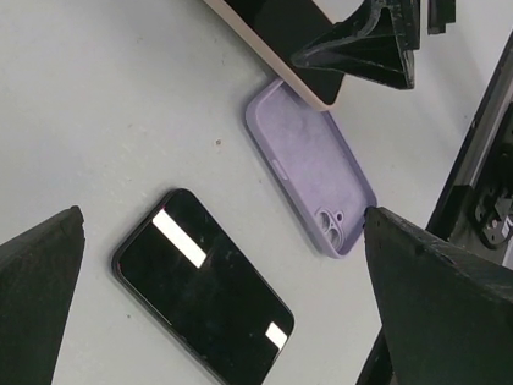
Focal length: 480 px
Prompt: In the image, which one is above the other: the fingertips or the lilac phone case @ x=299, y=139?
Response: the lilac phone case @ x=299, y=139

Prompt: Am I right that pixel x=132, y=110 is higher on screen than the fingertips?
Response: yes

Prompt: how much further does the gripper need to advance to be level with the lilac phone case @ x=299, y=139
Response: approximately 17 cm

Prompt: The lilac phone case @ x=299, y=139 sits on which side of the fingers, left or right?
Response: right

